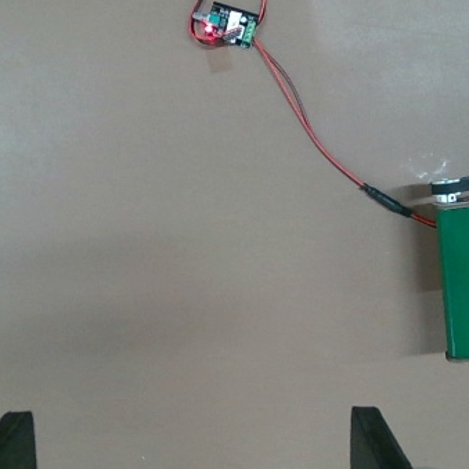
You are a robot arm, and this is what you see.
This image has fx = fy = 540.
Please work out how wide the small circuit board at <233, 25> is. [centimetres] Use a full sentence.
A gripper closing on the small circuit board at <233, 25> needs an opening of about 3.4 cm.
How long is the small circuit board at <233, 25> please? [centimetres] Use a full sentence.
Lengthwise, the small circuit board at <233, 25> comes in at around 6.1 cm.
